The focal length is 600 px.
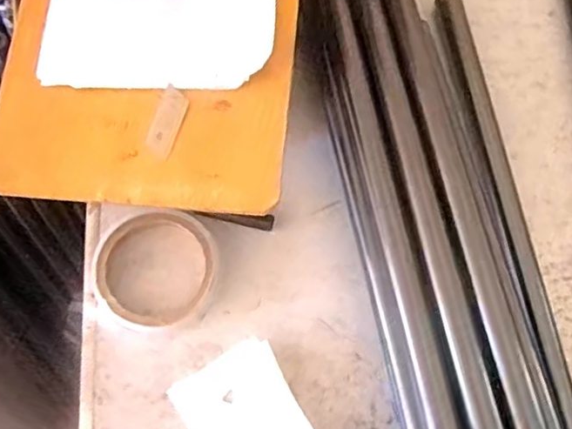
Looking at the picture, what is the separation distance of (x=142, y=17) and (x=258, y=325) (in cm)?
24.0

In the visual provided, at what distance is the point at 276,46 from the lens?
41.2cm

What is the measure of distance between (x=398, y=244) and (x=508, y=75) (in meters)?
0.227

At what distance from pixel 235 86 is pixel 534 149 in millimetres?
266

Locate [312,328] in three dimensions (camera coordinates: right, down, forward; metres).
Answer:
(0.022, 0.091, 0.471)

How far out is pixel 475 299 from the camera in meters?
0.381

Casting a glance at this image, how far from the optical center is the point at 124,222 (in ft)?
1.613

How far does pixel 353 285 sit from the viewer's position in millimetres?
474

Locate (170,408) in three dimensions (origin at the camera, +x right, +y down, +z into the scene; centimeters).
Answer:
(-8.7, 14.8, 45.4)

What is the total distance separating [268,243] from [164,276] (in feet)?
0.288

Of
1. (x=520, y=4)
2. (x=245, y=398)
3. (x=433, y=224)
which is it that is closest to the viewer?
(x=433, y=224)

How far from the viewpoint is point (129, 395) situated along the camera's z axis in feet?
1.508

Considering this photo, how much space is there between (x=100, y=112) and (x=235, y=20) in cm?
11.0

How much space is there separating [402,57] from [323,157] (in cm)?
10.1

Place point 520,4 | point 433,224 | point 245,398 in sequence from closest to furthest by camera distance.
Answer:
point 433,224
point 245,398
point 520,4

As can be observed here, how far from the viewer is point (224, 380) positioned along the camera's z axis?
18.00 inches

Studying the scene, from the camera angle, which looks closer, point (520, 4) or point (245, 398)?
point (245, 398)

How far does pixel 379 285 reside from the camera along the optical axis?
1.334 ft

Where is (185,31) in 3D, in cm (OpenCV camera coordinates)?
(-6.8, -12.4, 42.6)

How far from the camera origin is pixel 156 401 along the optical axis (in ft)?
1.495

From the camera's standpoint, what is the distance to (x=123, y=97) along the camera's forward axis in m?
0.415

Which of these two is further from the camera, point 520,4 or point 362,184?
point 520,4

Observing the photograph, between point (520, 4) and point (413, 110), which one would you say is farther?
point (520, 4)
